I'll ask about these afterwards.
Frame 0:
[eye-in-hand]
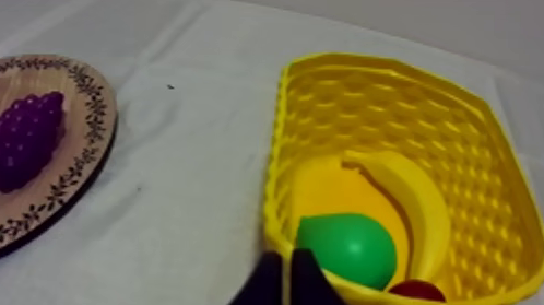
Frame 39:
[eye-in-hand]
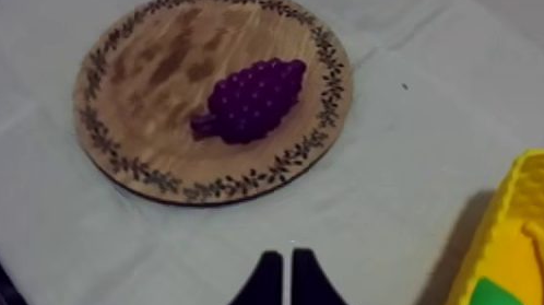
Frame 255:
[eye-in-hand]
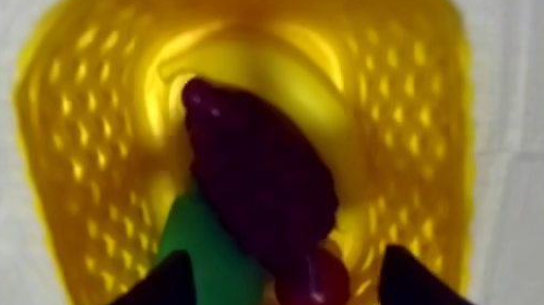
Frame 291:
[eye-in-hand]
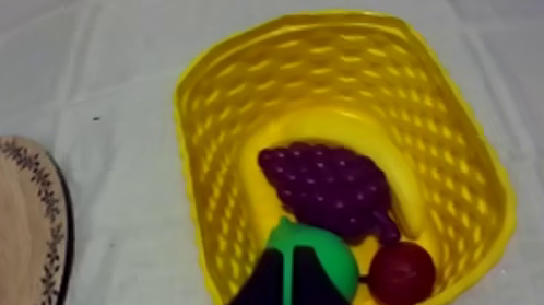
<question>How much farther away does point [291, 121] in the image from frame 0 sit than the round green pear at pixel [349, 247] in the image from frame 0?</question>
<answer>66mm.</answer>
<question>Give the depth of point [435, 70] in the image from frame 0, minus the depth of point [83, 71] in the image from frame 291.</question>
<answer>85mm.</answer>
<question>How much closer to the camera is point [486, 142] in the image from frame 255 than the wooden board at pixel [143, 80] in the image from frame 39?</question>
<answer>190mm.</answer>
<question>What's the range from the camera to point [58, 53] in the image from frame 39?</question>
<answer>473mm.</answer>
